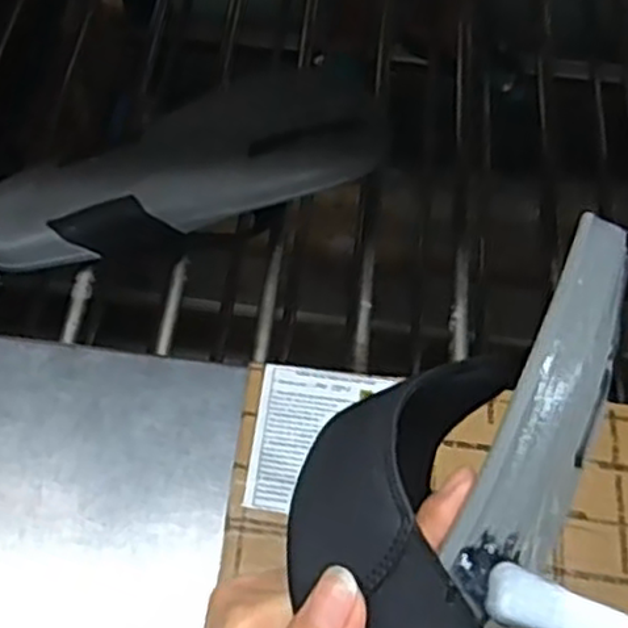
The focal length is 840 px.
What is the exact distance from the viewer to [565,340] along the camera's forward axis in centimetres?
25.0

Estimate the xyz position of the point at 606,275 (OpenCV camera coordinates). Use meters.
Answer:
(0.087, -0.012, 0.264)

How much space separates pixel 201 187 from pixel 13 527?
22.9 centimetres

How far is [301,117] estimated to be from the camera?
1.712ft

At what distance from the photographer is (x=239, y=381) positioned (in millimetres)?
482

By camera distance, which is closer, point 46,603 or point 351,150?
point 46,603

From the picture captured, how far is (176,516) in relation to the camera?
44.2 cm

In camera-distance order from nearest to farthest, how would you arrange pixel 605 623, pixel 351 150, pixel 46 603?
pixel 605 623
pixel 46 603
pixel 351 150

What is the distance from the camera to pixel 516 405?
24.6cm

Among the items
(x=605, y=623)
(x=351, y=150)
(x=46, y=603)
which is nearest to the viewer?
(x=605, y=623)

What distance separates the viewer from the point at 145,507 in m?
0.45

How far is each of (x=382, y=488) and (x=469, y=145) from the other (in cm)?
82.7

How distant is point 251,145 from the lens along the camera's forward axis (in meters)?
0.52

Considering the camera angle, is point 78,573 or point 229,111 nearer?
point 78,573

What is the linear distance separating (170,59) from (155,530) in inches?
29.99

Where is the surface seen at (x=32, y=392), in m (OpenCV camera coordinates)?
(-0.164, 0.045, 0.477)

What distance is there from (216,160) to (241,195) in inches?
1.08

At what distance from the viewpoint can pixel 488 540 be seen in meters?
0.24

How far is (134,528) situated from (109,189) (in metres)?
0.22

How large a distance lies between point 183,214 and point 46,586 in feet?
0.77

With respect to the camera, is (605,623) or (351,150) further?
(351,150)

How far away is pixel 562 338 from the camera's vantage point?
0.25 meters

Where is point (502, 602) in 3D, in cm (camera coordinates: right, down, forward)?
(4.8, 7.4, 22.5)
